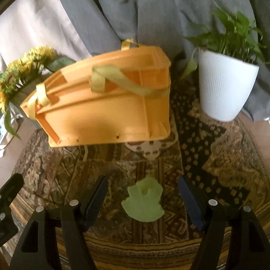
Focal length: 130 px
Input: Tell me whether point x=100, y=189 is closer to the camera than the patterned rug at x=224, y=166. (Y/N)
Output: Y
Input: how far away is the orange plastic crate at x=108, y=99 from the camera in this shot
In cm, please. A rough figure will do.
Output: 18 cm
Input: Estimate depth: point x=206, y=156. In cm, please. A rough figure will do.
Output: 20 cm
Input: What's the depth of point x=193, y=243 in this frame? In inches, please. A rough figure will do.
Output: 4 in
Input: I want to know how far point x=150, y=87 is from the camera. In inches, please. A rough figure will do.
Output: 6 in
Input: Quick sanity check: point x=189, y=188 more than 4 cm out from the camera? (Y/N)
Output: Y
